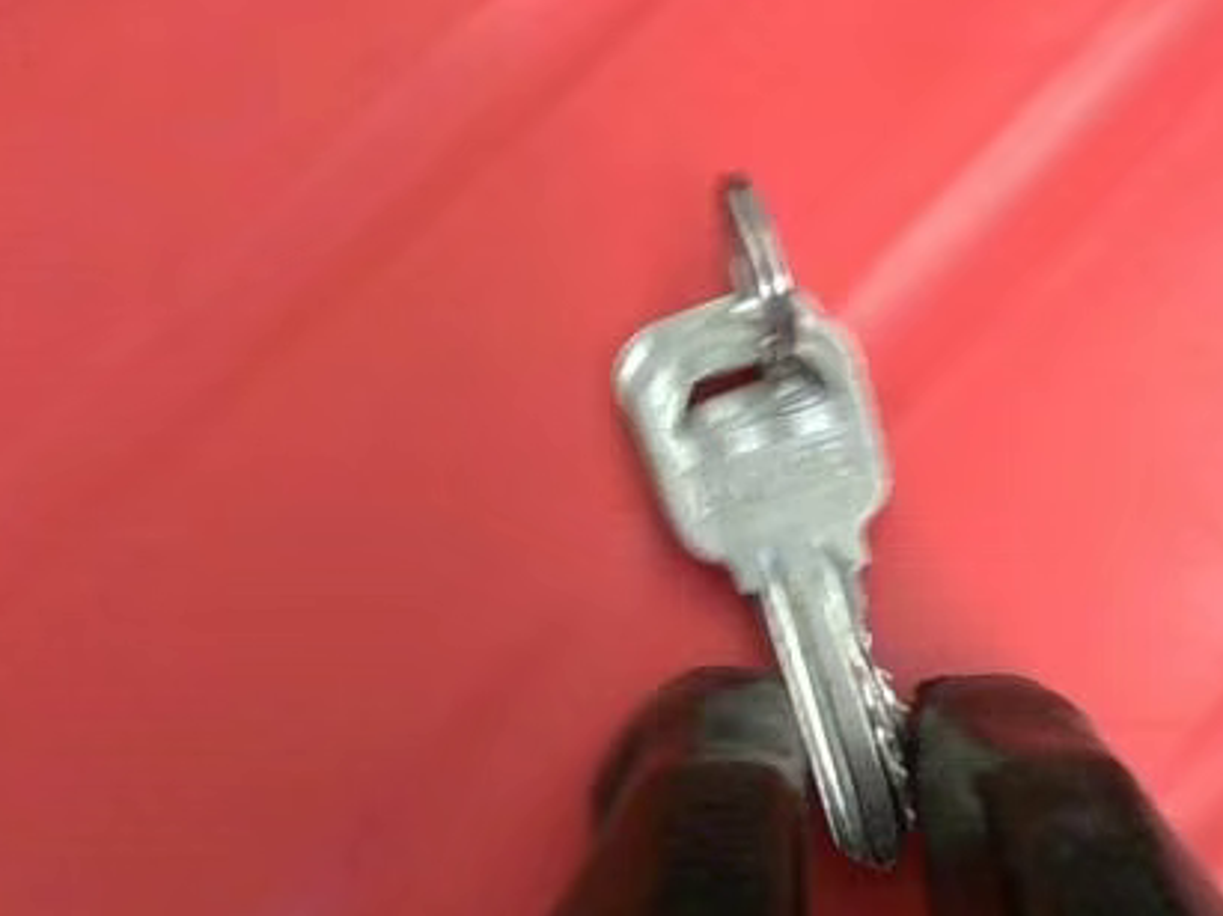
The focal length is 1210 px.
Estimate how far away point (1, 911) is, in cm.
9.9
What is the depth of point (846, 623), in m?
0.10
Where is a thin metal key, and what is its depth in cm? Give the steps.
Pixel: (745, 391)
Endpoints: (711, 561), (887, 490)
Size in pixels = sqrt((887 - 711)^2 + (561 - 490)^2) = 190 px
Actual size ≈ 1.6 cm
Distance from the camera = focal length * actual size / size in pixels = 1210 * 1.6 / 190 = 10.2 cm
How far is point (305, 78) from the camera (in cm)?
11.0
